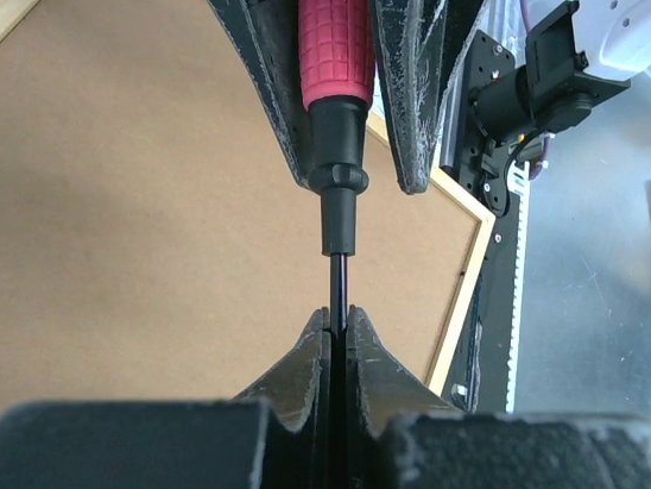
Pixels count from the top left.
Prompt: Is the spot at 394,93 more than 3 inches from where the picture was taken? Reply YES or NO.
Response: YES

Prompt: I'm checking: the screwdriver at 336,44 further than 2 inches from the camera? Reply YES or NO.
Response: YES

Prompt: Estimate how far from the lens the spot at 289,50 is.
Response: 5.2 inches

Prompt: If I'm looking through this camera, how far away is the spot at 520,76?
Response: 17.2 inches

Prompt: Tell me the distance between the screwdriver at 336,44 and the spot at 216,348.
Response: 9.6 inches

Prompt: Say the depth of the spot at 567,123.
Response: 16.1 inches

